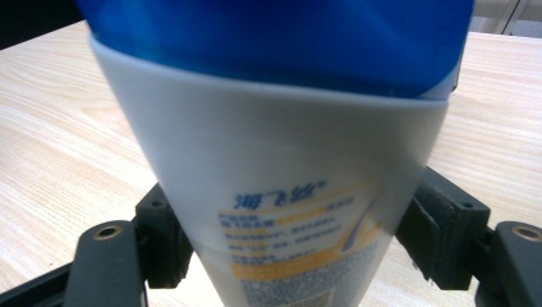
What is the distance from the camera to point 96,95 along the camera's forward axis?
32.1 centimetres

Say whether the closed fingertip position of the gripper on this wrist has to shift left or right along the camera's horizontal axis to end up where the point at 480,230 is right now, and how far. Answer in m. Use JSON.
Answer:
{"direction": "right", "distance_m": 0.043}

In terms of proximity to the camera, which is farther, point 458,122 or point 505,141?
point 458,122

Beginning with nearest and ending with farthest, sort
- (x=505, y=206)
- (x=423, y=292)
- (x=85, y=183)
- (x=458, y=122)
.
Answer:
(x=423, y=292) → (x=505, y=206) → (x=85, y=183) → (x=458, y=122)

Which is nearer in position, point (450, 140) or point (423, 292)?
point (423, 292)

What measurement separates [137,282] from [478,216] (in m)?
0.08

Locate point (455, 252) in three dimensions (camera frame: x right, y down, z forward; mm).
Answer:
(47, 25, 70)

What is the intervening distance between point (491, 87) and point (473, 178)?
0.14 meters

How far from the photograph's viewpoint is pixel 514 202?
0.18 meters

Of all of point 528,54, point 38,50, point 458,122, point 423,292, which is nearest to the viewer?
point 423,292

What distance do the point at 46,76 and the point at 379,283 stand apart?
451 mm

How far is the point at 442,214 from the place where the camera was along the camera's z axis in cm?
7.1

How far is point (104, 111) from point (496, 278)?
13.07 inches

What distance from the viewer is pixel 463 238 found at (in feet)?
0.23

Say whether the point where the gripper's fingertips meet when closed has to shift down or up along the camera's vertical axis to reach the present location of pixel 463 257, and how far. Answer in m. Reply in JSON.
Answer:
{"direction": "down", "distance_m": 0.020}

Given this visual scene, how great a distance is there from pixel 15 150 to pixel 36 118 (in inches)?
2.04

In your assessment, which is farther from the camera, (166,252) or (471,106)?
(471,106)

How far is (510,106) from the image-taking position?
0.25 meters

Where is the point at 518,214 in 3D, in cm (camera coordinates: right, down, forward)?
(15.7, 3.9, 17.5)

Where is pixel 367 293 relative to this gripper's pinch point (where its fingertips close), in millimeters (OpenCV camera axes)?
(43, 68, 34)

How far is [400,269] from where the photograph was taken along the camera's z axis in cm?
15.5

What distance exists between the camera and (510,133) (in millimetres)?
228

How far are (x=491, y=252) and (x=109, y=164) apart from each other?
25.4 centimetres

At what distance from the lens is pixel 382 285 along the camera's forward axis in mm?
149

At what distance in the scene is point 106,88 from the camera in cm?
32.9

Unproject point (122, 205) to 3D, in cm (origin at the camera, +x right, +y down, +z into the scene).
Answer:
(-10.8, 3.8, 20.2)

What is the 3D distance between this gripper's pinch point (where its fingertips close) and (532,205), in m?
0.18
